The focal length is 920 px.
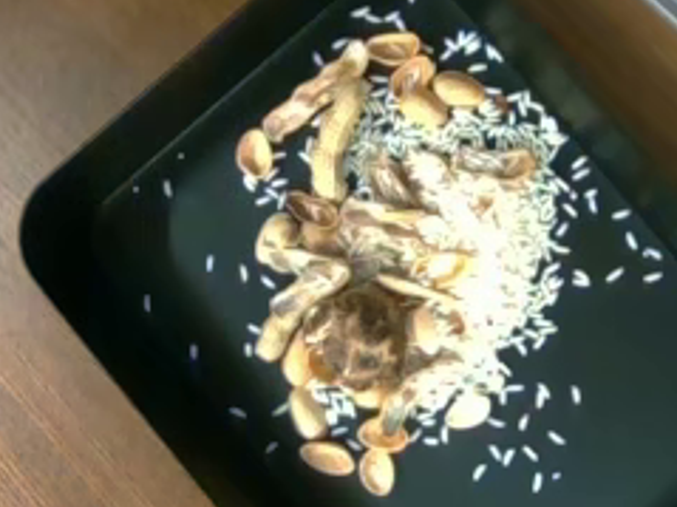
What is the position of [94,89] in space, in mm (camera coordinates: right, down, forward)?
(-95, -65, 365)

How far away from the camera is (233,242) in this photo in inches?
14.20

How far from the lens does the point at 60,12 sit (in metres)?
0.36

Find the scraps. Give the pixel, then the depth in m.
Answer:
[392, 239], 0.347 m

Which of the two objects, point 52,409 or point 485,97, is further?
point 52,409

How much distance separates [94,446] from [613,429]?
0.656 ft

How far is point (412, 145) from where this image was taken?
34.5 cm

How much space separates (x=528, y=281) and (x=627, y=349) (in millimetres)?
45

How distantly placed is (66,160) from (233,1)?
8.7 cm

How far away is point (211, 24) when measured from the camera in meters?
0.36

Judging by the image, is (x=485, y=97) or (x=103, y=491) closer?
(x=485, y=97)

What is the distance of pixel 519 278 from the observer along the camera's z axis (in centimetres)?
34.4

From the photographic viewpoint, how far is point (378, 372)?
0.35 metres

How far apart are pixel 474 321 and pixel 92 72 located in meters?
0.18

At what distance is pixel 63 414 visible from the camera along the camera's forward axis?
0.38 metres

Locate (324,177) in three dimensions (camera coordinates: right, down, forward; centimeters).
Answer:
(-0.5, -3.0, 35.1)

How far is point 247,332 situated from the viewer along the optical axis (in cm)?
36.3
